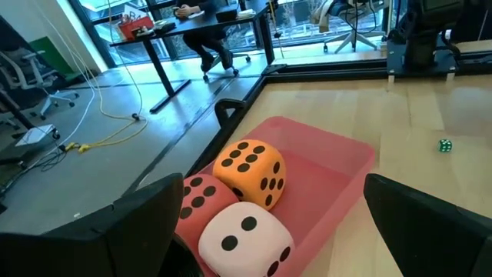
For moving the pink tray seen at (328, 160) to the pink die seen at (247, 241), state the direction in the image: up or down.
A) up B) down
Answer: B) down
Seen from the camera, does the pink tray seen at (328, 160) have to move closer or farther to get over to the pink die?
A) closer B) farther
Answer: A) closer
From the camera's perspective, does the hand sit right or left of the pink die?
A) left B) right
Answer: B) right
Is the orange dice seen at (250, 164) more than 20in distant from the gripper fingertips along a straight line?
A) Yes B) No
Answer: B) No
